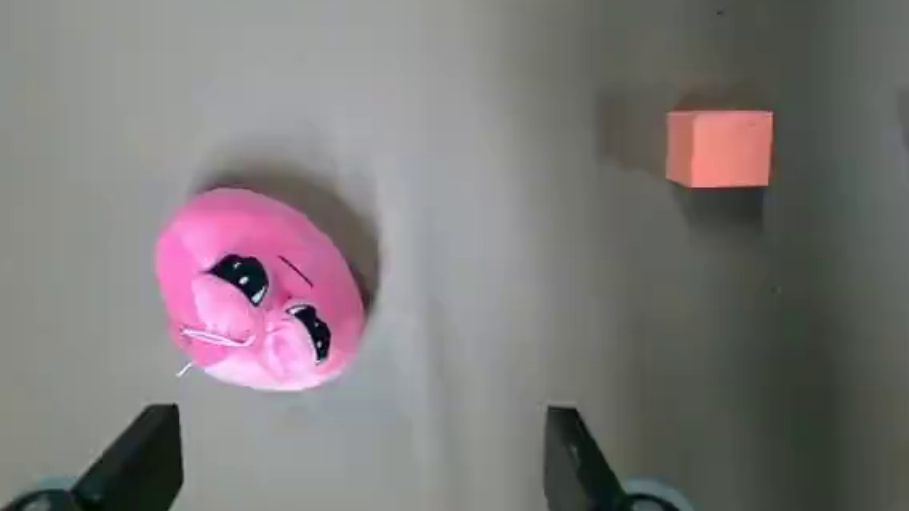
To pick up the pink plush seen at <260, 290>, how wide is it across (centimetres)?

About 15.1 cm across.

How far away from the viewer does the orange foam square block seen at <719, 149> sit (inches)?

It's 19.8 in away.

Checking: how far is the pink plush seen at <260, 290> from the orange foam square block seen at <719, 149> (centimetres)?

That's roughly 38.0 cm.

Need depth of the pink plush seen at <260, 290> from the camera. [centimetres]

Depth: 44.3 cm.

